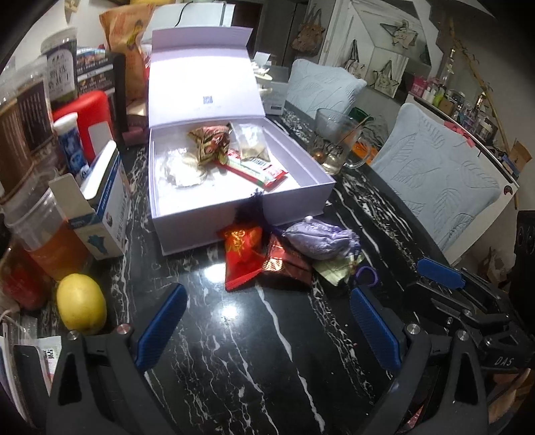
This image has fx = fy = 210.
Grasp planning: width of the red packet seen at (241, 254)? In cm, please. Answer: Somewhere near 4.0 cm.
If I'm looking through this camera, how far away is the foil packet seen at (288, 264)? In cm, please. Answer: About 20.1 cm.
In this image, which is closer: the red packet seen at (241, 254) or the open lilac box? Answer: The red packet, it seems.
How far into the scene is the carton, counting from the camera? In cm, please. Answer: It's about 15.0 cm away.
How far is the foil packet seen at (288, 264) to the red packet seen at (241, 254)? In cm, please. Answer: That's roughly 4.7 cm.
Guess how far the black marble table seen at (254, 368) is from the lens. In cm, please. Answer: It's about 15.2 cm away.
